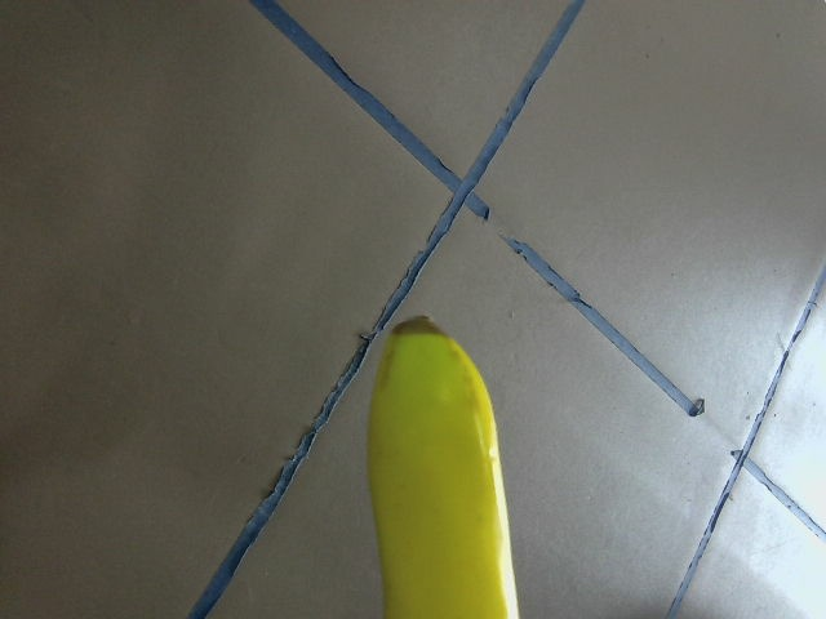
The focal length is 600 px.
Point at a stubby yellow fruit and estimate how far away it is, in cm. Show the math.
Location: (436, 490)
Endpoints: (369, 479), (500, 464)
Apparent span = √((500 − 369)² + (479 − 464)²) = 132 px
True span ≈ 3.0 cm
Distance from the camera = focal length × true span ÷ apparent span = 600 × 3.0 ÷ 132 = 13.6 cm
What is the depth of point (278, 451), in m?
0.333
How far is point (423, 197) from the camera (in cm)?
36.5
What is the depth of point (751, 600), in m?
0.591
